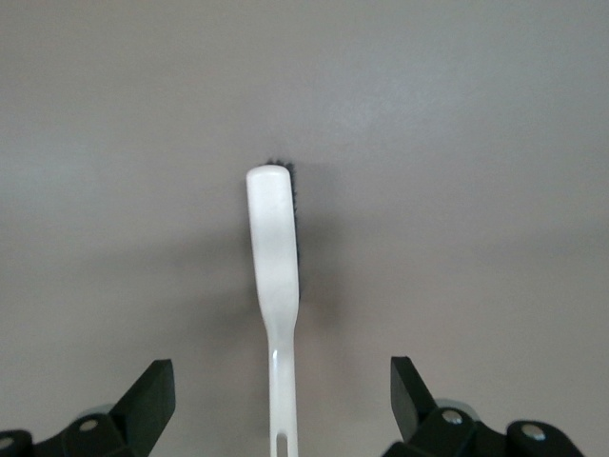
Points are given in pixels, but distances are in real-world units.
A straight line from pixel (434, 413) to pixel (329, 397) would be 326mm long.
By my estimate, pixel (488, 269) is 368mm from the camera.
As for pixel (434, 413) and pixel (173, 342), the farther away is pixel (173, 342).
